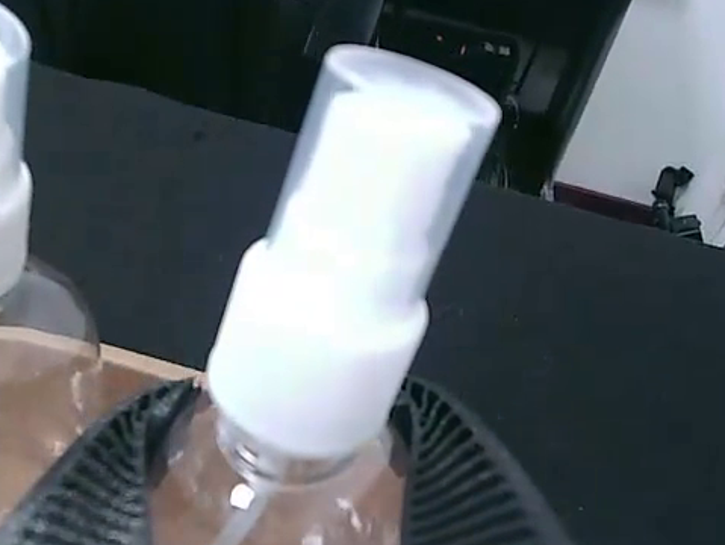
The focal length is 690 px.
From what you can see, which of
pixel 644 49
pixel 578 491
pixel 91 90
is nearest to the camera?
pixel 578 491

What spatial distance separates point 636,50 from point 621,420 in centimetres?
147.4

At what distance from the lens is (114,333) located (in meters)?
0.230

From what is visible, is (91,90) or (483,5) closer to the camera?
(91,90)

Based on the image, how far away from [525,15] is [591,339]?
1418mm

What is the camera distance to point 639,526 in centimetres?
22.8

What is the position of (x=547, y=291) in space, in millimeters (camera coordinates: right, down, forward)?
(80, 8, 306)

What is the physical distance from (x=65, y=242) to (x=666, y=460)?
23.1 centimetres

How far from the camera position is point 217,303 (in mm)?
247

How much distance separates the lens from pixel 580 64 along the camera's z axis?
1.540m

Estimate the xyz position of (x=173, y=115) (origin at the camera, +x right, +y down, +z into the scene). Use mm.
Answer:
(-91, -76, 326)

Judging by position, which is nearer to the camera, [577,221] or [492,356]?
[492,356]

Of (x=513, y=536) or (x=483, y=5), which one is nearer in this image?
(x=513, y=536)

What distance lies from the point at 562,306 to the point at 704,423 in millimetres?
68

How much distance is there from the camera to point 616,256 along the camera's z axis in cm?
33.6

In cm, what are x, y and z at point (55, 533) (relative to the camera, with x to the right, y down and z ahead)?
(-3.8, 3.2, 8.3)

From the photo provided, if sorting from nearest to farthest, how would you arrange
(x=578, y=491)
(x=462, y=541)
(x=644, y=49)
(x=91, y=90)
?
(x=462, y=541)
(x=578, y=491)
(x=91, y=90)
(x=644, y=49)

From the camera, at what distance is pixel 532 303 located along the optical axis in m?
0.298

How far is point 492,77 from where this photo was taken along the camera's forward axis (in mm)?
1579

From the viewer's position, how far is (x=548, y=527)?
0.292 ft

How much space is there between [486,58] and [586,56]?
8.29 inches

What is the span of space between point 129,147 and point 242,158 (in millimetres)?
50

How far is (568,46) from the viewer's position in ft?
5.048
